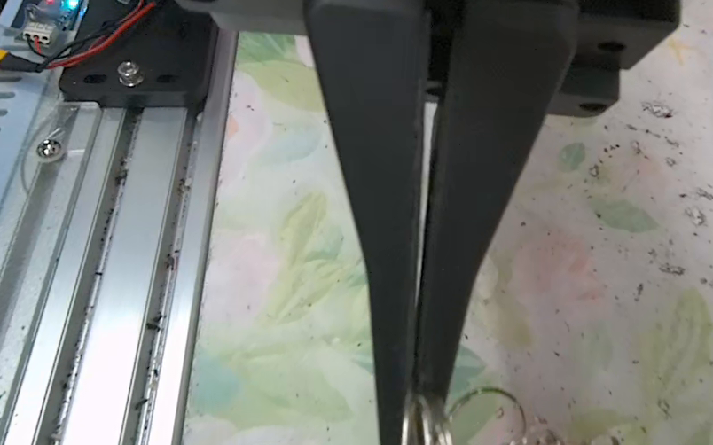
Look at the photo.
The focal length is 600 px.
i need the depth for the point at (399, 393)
115 mm
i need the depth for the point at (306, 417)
249 mm
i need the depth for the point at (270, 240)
290 mm
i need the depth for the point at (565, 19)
96 mm
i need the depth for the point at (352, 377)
256 mm
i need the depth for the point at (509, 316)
265 mm
